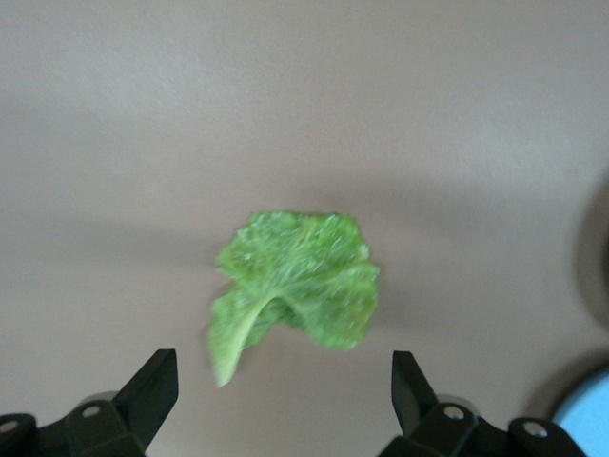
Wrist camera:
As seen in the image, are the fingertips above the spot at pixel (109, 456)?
yes
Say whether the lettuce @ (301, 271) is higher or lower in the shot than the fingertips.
higher
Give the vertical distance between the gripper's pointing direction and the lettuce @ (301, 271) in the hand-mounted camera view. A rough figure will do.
20 mm up
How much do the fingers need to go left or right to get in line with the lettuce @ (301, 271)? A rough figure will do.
5 mm to the right
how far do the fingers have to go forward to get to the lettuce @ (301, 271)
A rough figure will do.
~130 mm
